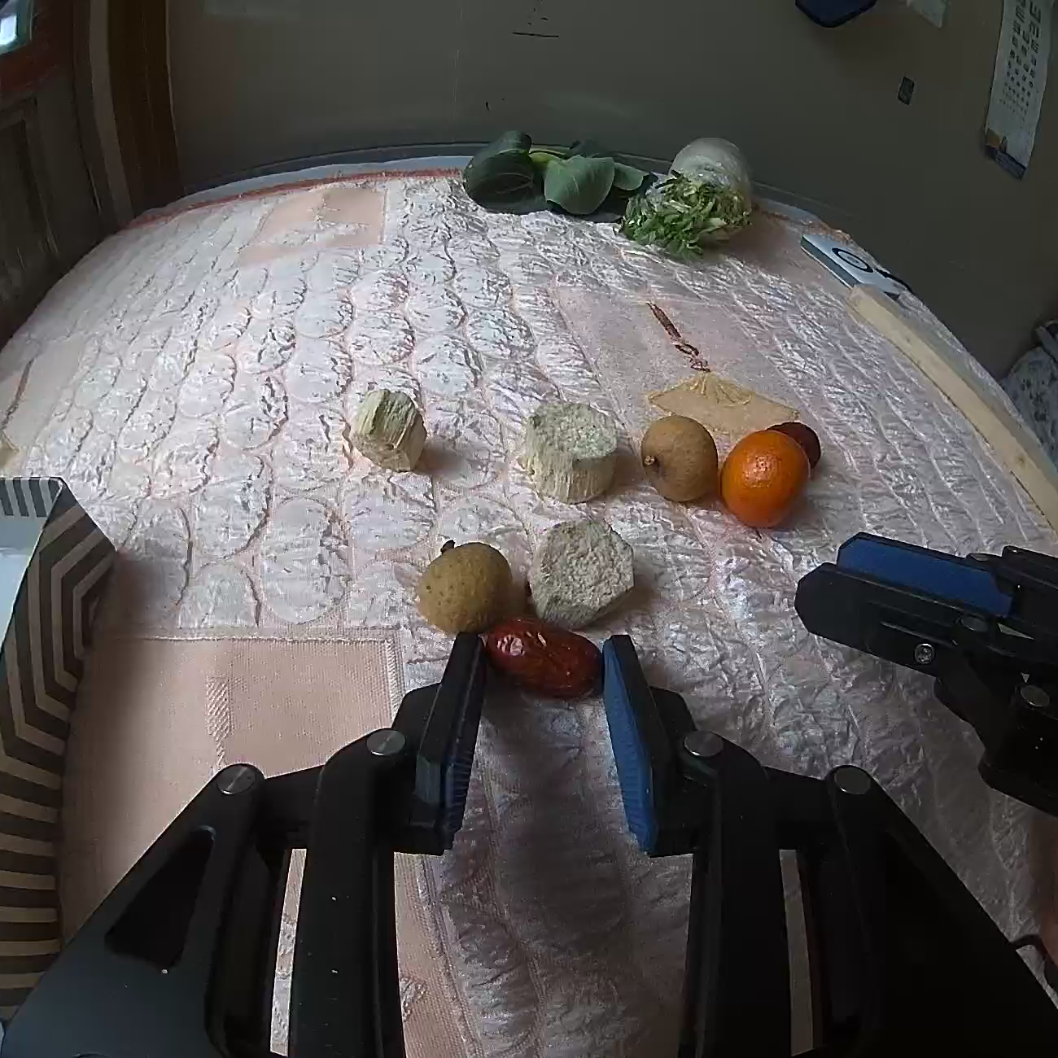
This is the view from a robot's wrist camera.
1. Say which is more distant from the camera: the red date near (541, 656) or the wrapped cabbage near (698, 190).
The wrapped cabbage
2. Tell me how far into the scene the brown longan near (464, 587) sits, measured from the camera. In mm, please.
120 millimeters
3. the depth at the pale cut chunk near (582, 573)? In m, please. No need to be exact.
0.13 meters
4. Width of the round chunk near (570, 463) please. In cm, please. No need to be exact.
3 centimeters
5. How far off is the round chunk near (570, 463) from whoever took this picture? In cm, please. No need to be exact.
15 centimeters
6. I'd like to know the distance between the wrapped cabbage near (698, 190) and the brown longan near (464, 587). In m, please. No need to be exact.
0.31 meters
